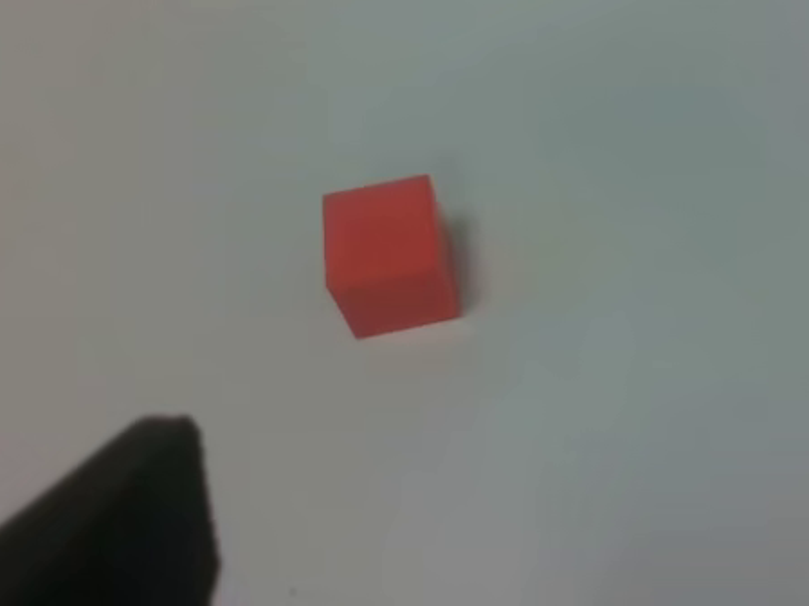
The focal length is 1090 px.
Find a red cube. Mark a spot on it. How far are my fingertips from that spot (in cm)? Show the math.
Where the fingertips would meet: at (565, 448), depth ~ 12.0 cm
Red cube: at (390, 255), depth ~ 37.1 cm
Ahead = object depth - fingertip depth = 37.1 - 12.0 = 25.1 cm
Right of the fingertips ~ -5.4 cm
Down from the fingertips ~ -0.3 cm
Distance = sqrt(ahead**2 + right**2 + down**2) = sqrt(25.1**2 + (-5.4)**2 + (-0.3)**2) = 25.7 cm
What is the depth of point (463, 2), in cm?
51.6
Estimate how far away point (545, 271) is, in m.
0.414
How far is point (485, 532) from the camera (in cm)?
35.5
